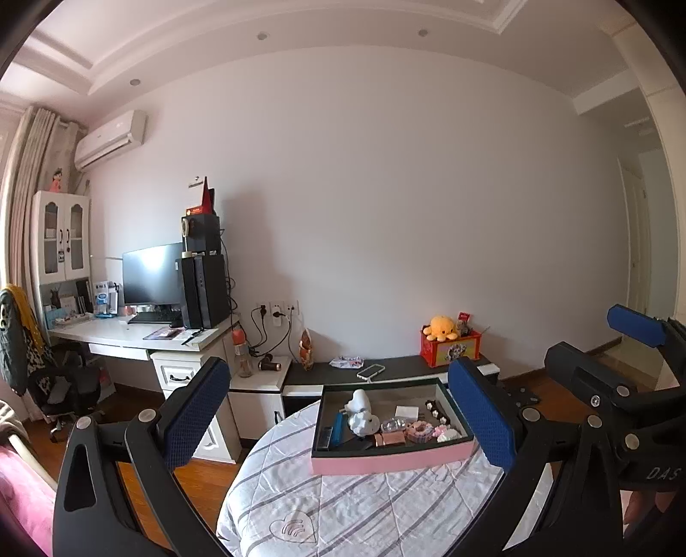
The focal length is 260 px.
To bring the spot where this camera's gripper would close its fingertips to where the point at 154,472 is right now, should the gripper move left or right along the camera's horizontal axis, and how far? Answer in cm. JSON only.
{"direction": "left", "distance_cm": 4.6}

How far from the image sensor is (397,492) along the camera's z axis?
31.2cm

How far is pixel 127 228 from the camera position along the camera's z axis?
1476mm

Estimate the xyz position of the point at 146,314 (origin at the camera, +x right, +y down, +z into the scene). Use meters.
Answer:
(-1.266, 0.216, 1.419)

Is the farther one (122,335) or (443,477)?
(122,335)

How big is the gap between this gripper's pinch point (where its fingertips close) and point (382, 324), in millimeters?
1468

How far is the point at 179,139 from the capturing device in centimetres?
141.8

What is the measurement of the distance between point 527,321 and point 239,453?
2.105 metres

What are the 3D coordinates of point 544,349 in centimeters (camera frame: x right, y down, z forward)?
(168.0, 54.7, 159.9)

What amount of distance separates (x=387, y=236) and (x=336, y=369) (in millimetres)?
822

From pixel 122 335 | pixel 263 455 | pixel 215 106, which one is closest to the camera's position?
pixel 263 455

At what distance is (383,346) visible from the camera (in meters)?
1.570

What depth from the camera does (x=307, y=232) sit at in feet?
4.899

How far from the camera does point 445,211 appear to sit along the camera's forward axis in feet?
4.878

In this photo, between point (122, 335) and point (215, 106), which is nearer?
point (122, 335)

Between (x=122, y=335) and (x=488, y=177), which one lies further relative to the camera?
(x=488, y=177)

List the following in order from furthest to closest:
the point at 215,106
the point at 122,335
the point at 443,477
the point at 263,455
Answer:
1. the point at 215,106
2. the point at 122,335
3. the point at 263,455
4. the point at 443,477

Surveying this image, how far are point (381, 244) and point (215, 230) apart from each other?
94.4 centimetres

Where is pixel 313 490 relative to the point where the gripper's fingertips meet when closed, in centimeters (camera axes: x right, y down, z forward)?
(-3.7, 30.3, 19.8)

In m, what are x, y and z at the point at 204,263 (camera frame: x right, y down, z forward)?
(-0.651, -0.091, 1.184)

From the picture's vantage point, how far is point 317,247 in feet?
4.930

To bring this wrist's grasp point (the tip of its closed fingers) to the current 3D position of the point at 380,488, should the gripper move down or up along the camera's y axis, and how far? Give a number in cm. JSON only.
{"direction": "down", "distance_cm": 29.9}

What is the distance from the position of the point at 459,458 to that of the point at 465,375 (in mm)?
415

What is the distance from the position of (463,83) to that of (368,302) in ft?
5.830

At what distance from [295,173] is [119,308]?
162.3 cm

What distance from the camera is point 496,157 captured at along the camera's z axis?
144.7 cm

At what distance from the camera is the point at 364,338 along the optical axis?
1563mm
